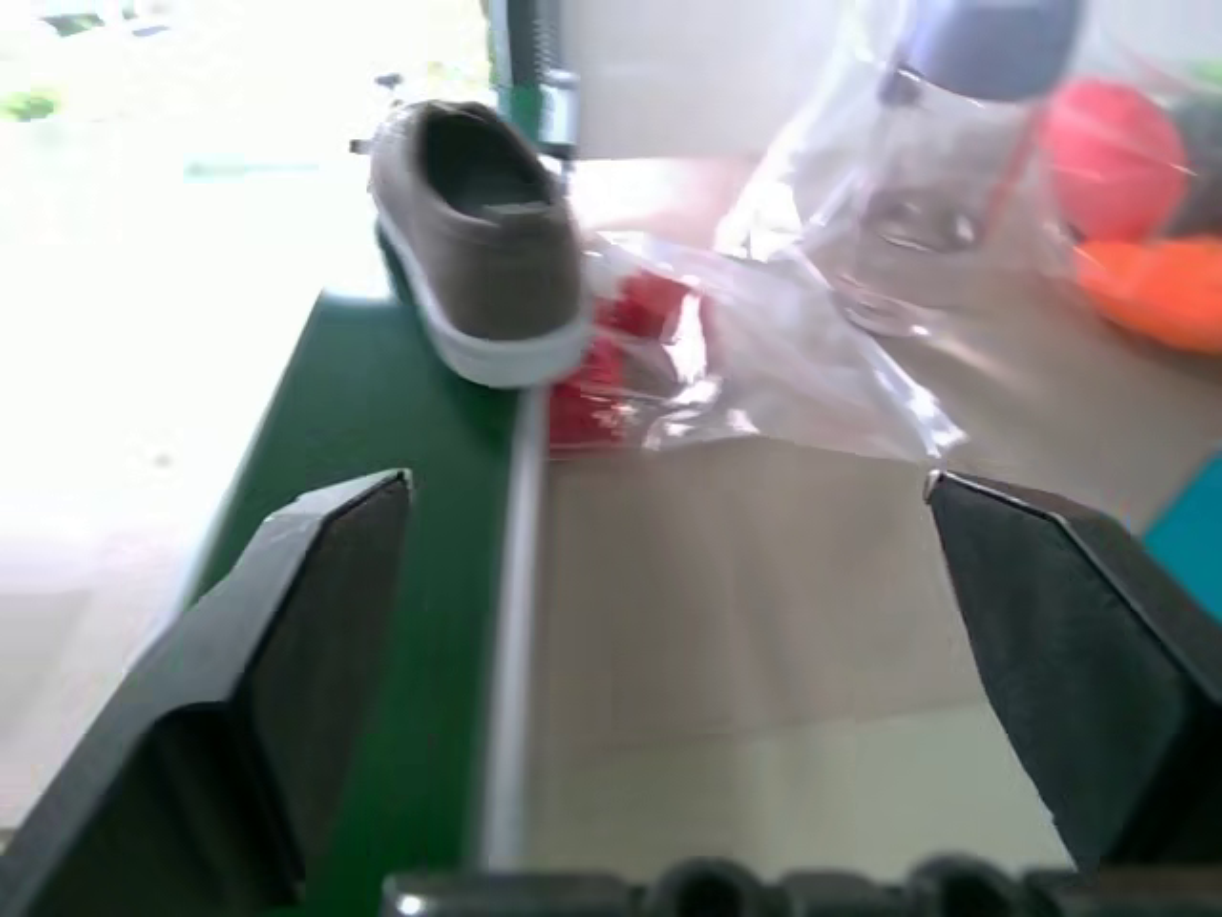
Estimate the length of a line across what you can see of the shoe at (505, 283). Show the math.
True size ≈ 9.3 cm
Edges: (421, 104), (551, 381)
Size in the image = sqrt((551 - 421)^2 + (381 - 104)^2) = 306 px
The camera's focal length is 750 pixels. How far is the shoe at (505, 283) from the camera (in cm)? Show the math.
Depth = focal length * true size / size in the image = 750 * 9.3 / 306 = 22.8 cm
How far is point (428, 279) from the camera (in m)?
0.234
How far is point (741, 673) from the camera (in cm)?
24.7
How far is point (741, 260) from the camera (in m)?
0.402
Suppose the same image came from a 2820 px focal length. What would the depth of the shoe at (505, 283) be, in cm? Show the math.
Depth = focal length * true size / size in the image = 2820 * 9.3 / 306 = 85.7 cm
